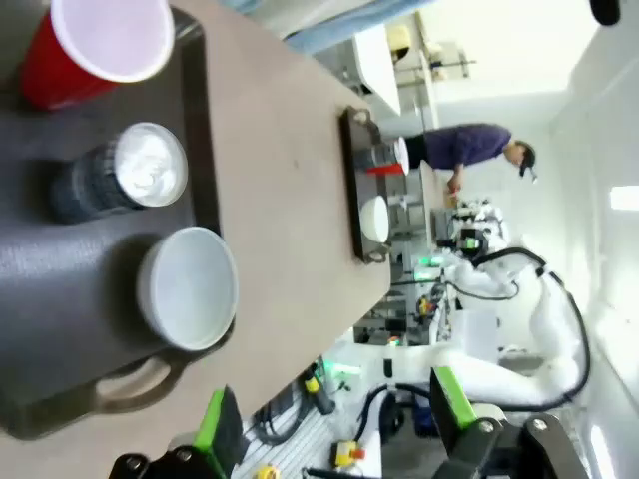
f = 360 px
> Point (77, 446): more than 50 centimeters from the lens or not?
nope
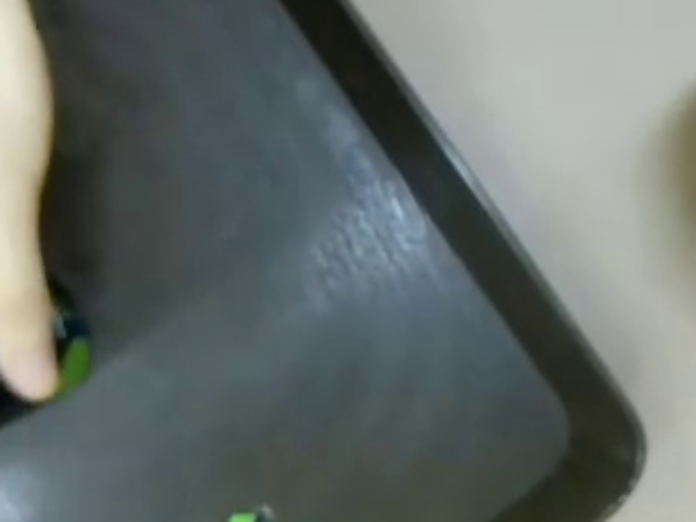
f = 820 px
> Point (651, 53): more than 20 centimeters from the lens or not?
yep
